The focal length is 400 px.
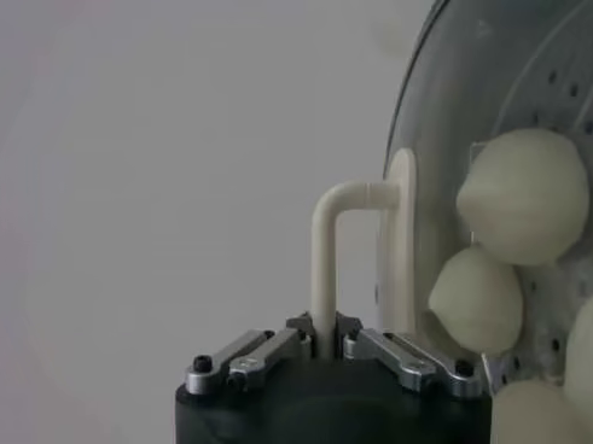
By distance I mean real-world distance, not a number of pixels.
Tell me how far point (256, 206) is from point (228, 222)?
0.140 feet

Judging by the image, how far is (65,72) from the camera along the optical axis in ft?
1.938

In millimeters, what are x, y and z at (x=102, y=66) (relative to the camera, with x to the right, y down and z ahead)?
(-285, -228, 592)

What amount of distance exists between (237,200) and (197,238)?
0.238 ft

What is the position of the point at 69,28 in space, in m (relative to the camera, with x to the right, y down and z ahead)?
(-0.342, -0.292, 0.608)

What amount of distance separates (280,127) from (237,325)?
276 millimetres

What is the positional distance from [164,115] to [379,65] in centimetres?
32.1

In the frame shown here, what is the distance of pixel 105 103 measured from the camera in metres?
0.579

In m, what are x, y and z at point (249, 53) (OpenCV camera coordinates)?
(-0.069, -0.248, 0.592)

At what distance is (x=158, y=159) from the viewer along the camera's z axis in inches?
22.04

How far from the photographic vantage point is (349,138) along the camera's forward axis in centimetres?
56.3

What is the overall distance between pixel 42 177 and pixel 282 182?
330 mm

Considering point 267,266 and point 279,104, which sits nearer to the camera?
point 267,266

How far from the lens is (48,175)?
555 mm

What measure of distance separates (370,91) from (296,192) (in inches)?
7.38

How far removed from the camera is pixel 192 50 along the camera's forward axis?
595mm

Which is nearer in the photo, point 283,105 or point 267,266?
point 267,266

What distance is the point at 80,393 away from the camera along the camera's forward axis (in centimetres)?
49.3

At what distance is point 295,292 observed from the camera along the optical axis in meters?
0.516

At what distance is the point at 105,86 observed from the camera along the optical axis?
585 mm
